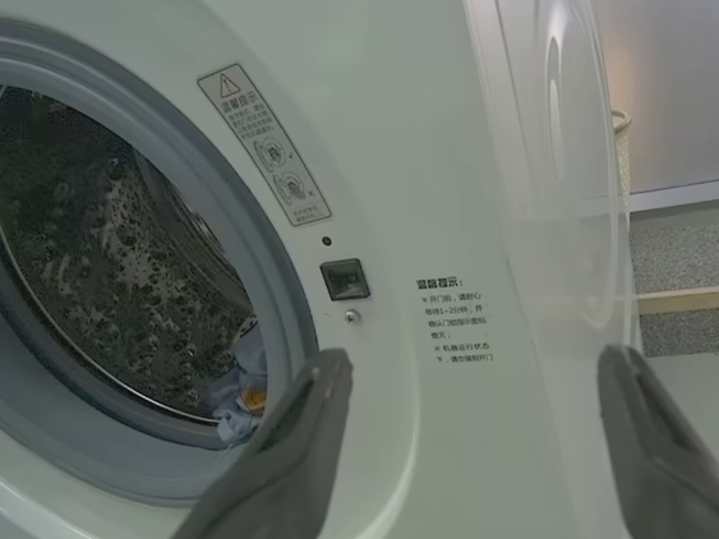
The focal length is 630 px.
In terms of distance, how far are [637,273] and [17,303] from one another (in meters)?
0.749

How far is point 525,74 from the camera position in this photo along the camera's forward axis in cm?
28.4

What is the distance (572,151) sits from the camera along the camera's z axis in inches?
14.78

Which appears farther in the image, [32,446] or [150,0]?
[32,446]

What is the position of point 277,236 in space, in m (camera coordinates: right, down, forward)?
(-0.039, -0.016, 0.326)

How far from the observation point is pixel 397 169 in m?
0.259

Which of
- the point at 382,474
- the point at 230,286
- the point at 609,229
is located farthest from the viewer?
the point at 230,286

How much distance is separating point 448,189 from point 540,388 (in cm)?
10.3

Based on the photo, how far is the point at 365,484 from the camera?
1.235 ft

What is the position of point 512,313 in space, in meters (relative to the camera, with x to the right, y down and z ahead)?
(0.066, 0.019, 0.267)

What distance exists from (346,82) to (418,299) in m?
0.097

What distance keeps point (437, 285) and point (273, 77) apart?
109 millimetres

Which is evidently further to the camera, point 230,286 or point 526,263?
point 230,286

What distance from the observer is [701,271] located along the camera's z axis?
0.827 meters

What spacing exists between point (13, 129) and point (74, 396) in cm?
20.7

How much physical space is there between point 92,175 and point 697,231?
82.6 centimetres

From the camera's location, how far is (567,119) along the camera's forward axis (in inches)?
14.44

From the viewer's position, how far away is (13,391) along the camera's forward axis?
19.82 inches

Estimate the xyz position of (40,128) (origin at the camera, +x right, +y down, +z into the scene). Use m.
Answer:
(-0.258, -0.116, 0.565)

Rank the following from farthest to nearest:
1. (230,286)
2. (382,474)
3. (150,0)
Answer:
(230,286), (382,474), (150,0)

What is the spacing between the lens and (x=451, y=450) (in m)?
0.319

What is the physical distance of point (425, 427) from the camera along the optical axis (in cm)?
31.8

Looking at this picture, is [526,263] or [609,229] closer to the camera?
[526,263]
